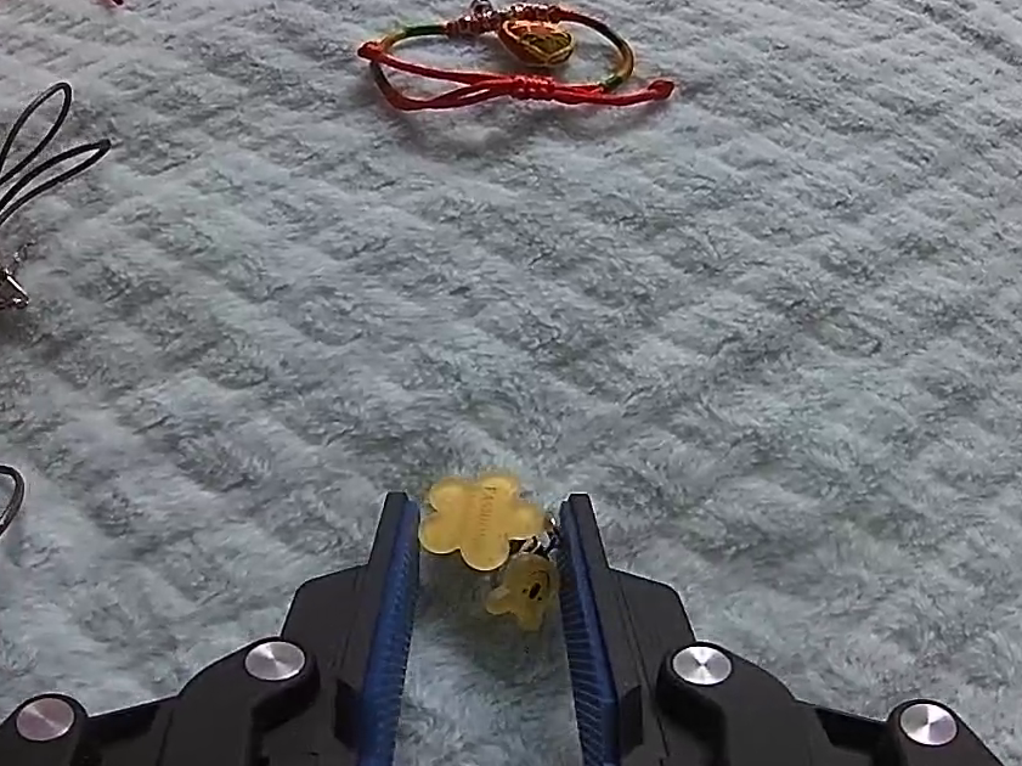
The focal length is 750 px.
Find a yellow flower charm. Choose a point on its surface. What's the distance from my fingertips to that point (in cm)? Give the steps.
Where the fingertips would meet: at (490, 557), depth ≈ 12.9 cm
Yellow flower charm: at (476, 517), depth ≈ 12.0 cm
Ahead = object depth − fingertip depth = 12.0 − 12.9 = -0.9 cm
Right of the fingertips ≈ -0.2 cm
Down from the fingertips ≈ -1.0 cm
Total distance = √(ahead² + right² + down²) = √((-0.9)² + (-0.2)² + (-1.0)²) = 1.4 cm
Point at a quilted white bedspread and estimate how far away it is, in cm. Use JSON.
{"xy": [997, 347], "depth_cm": 15.1}
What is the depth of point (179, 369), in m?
0.146
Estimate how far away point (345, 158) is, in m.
0.179
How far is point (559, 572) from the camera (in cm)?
11.2
